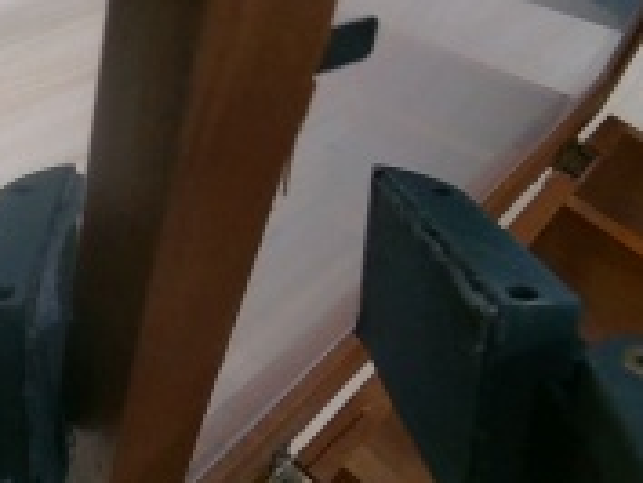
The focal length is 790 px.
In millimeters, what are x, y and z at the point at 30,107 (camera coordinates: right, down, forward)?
(-106, -49, 272)

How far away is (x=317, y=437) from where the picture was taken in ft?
0.542

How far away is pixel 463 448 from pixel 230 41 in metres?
0.047

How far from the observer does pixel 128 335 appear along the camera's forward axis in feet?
0.215

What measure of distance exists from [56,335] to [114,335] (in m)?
0.012

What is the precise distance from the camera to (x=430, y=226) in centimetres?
8.9

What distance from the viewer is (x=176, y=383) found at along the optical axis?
0.247 feet

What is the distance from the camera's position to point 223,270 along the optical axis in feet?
0.223

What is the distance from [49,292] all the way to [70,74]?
0.782 ft

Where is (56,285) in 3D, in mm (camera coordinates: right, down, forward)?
(-27, 5, 78)

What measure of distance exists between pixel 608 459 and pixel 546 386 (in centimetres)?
1.0

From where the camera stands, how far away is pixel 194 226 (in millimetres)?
60

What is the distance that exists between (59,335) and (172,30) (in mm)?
40

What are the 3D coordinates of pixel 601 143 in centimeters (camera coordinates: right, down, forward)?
(9.1, -3.4, 29.0)

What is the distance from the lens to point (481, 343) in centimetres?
7.7

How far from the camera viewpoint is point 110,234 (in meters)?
0.061

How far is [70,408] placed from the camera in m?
0.077
